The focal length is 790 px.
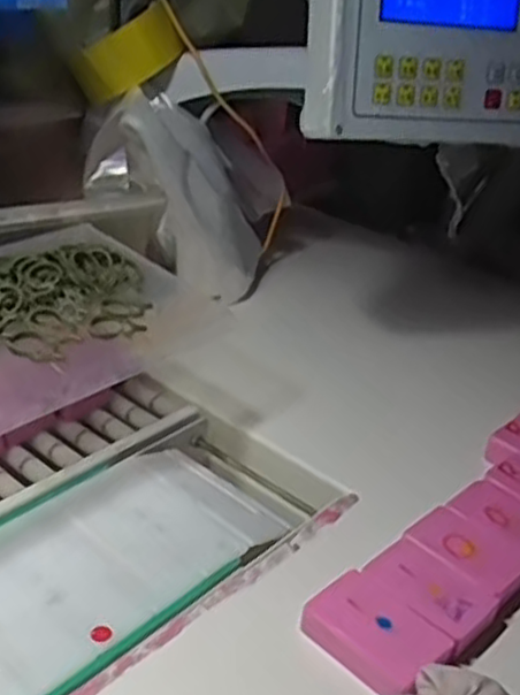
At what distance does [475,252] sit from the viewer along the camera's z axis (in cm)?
103.0

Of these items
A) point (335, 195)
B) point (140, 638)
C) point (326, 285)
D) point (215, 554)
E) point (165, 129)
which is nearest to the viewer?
point (140, 638)

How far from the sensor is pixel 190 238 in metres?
0.719

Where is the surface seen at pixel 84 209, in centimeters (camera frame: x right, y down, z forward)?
(-13.9, -10.8, 63.1)

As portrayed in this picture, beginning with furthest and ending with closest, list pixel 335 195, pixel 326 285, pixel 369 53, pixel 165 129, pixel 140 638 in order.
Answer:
pixel 335 195 → pixel 326 285 → pixel 165 129 → pixel 369 53 → pixel 140 638

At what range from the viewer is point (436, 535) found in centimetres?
47.8

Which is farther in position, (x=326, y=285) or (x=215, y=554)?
(x=326, y=285)

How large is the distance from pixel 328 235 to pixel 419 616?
62.3 cm

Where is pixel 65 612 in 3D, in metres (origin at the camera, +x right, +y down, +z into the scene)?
(-0.104, 0.141, 0.409)

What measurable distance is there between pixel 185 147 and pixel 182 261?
0.101 meters

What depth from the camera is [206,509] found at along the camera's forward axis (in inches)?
19.32

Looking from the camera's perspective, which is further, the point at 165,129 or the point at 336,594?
the point at 165,129

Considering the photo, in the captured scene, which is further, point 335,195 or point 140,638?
point 335,195

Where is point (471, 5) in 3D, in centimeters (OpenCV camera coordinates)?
(14.3, -23.2, 55.9)

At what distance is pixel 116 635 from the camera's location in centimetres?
40.1

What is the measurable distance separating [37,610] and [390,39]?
16.47 inches

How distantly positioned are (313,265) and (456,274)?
0.530ft

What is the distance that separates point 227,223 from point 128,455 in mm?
280

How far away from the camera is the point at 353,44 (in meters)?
0.532

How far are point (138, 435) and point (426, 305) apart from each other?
1.460 ft

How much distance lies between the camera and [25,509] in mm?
479

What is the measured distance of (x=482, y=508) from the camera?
1.657 feet

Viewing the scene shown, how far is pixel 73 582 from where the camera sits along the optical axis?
426mm
